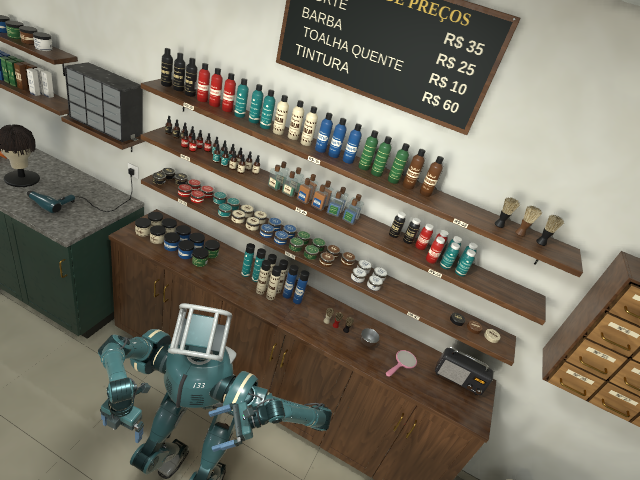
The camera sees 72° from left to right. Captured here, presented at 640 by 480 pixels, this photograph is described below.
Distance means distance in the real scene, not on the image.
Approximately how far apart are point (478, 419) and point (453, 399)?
0.462 feet

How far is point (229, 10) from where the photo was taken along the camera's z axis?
80.39 inches

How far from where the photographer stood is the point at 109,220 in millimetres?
2658

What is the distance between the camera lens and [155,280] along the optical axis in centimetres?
258.4

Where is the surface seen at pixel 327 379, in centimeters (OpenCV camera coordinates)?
(4.0, 74.9, 234.4)

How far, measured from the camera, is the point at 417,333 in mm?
2438

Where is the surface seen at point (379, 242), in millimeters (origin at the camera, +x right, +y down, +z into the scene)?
(281, 12, 2058)

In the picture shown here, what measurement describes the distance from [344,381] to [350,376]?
0.141 ft

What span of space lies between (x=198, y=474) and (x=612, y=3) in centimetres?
248.1

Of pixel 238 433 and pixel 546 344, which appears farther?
pixel 546 344

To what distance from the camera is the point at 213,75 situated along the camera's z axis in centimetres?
209.9

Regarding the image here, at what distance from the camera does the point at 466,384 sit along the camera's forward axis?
7.262 ft

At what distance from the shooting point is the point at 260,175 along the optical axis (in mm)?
2306

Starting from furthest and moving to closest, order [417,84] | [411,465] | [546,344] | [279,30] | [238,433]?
[411,465]
[546,344]
[279,30]
[417,84]
[238,433]

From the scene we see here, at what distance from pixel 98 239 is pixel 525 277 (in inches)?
93.71

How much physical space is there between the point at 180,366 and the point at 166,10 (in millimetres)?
1722

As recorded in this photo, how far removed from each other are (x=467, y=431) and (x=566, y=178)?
123.4 centimetres

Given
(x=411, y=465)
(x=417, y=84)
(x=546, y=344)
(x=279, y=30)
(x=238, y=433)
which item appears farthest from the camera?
(x=411, y=465)

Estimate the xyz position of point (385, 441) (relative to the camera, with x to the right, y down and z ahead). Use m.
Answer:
(0.355, 1.093, 2.368)

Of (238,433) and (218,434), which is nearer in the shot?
(238,433)

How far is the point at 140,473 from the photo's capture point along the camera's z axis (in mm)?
2386

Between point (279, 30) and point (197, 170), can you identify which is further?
point (197, 170)

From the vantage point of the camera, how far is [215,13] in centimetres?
207.8
